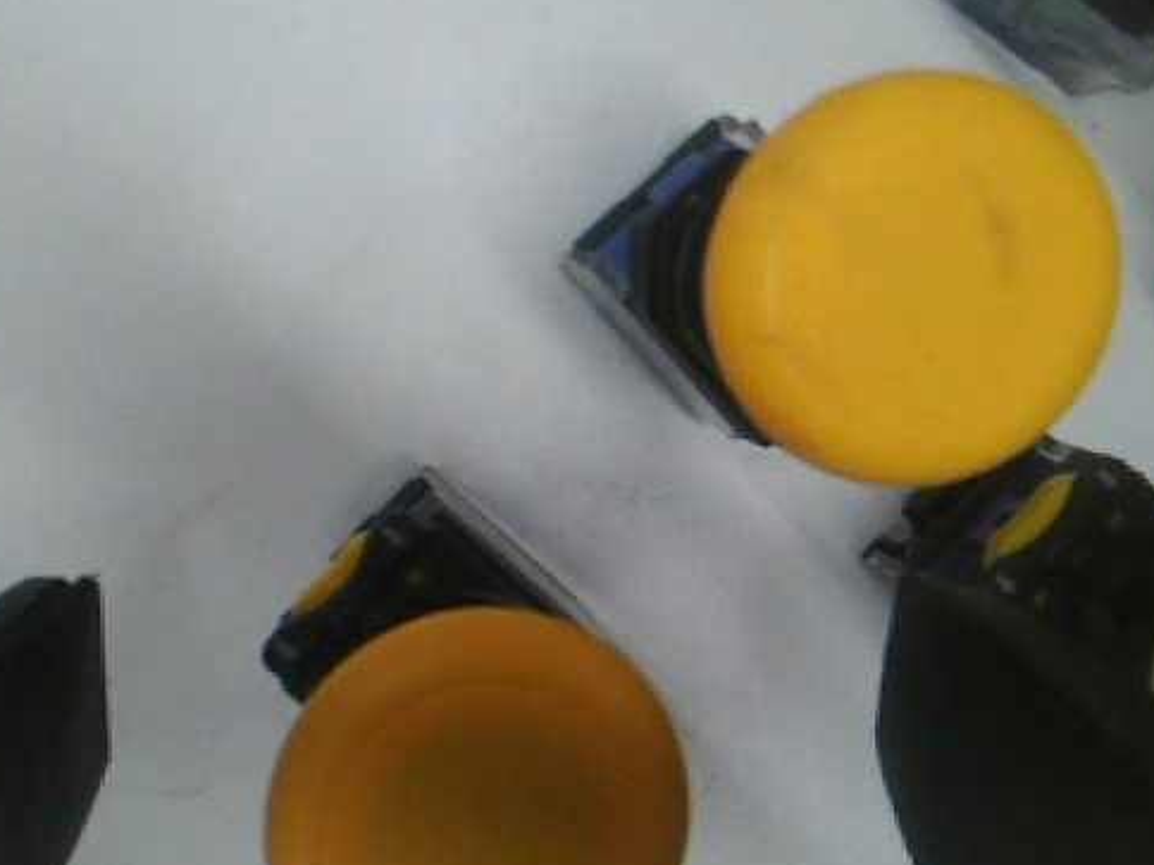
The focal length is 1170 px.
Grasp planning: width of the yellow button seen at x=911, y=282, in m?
0.038m
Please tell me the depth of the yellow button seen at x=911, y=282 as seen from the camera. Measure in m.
0.105m
